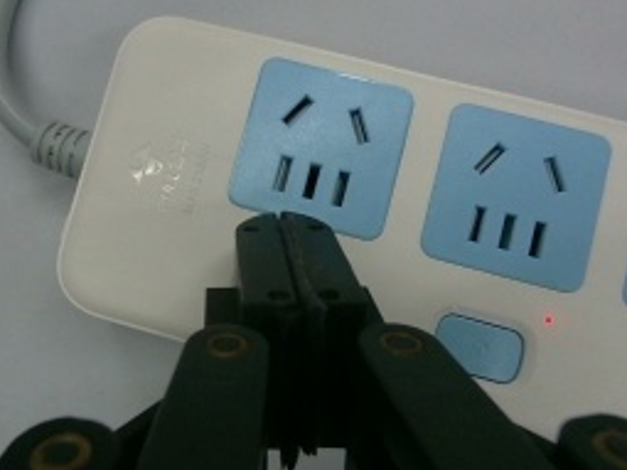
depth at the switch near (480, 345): 12 cm
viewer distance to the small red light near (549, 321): 12 cm
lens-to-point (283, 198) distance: 12 cm
